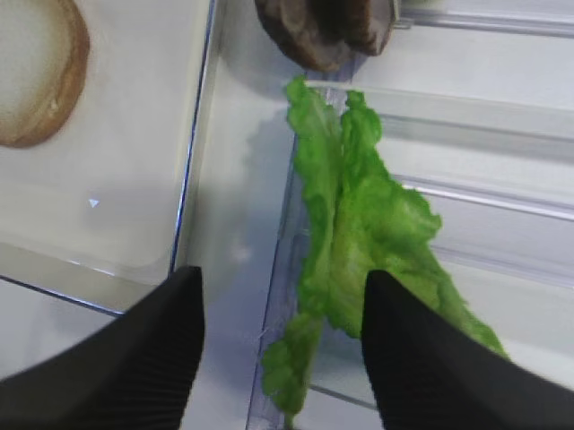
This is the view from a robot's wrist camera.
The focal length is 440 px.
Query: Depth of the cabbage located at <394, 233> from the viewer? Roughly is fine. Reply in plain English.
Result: Depth: 12cm.
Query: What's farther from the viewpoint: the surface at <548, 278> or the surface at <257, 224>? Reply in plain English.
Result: It would be the surface at <257, 224>.
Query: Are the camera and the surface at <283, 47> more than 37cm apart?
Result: no
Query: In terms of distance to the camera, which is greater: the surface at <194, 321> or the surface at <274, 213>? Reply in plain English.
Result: My answer is the surface at <274, 213>.
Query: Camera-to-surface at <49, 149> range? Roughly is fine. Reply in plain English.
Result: Close to 26cm.
